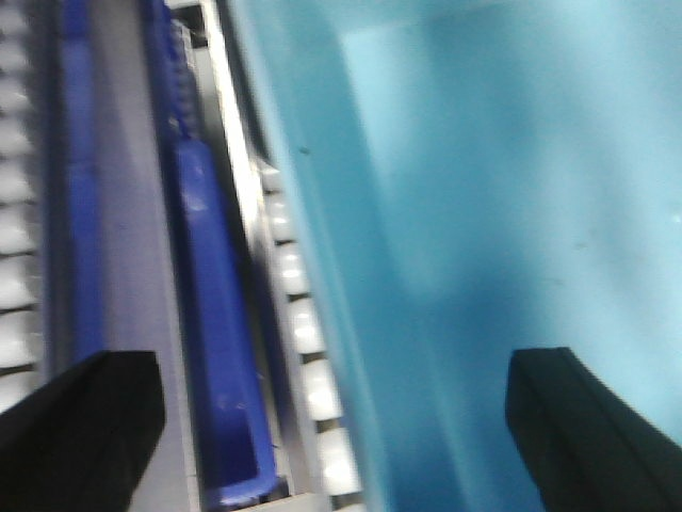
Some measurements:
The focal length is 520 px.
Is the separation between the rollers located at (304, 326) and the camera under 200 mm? no
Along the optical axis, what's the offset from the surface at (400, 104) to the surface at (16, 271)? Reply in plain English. Along the optical axis, the surface at (16, 271) is offset behind the surface at (400, 104) by 58 mm.
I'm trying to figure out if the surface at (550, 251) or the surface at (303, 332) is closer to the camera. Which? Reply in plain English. When the surface at (550, 251) and the surface at (303, 332) are compared by distance to the camera, the closer is the surface at (550, 251).
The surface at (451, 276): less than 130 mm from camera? no
